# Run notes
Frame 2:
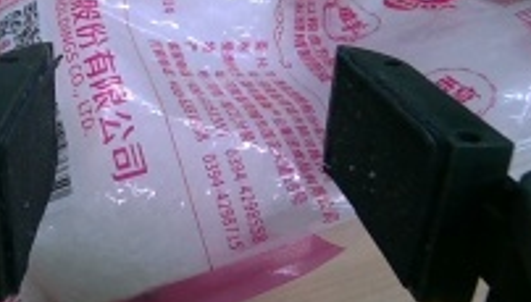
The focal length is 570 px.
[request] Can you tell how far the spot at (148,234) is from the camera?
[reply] 12.2 cm
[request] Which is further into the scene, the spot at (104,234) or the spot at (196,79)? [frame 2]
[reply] The spot at (196,79)
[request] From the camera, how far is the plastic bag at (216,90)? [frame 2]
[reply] 14.2 cm
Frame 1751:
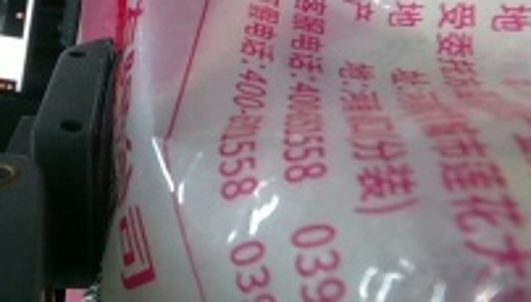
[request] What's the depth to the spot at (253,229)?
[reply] 7.6 cm
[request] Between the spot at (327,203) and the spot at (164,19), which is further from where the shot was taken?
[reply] The spot at (164,19)
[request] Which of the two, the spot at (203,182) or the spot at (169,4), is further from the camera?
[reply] The spot at (169,4)
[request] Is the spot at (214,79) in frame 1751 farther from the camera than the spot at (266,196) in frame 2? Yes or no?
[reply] No
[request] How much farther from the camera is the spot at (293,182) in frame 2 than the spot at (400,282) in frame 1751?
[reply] 5.9 cm
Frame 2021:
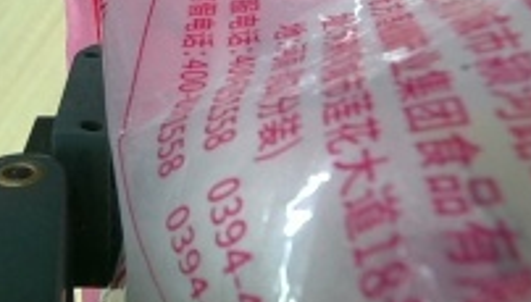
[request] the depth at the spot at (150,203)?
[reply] 7.7 cm
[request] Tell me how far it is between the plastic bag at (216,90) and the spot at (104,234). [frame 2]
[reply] 4.5 cm
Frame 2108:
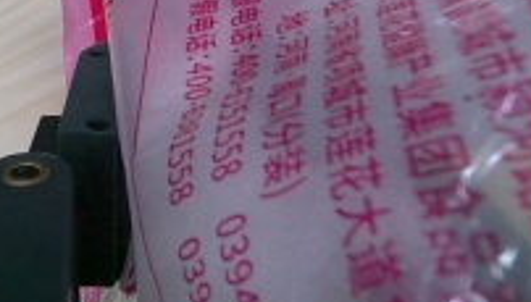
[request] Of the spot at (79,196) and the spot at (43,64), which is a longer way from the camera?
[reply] The spot at (43,64)
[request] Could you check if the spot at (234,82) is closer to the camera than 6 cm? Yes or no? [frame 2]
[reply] No
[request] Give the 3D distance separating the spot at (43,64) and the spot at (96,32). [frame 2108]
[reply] 5.0 cm
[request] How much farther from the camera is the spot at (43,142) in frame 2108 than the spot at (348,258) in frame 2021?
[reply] 3.2 cm
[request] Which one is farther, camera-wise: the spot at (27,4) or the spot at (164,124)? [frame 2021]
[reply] The spot at (27,4)
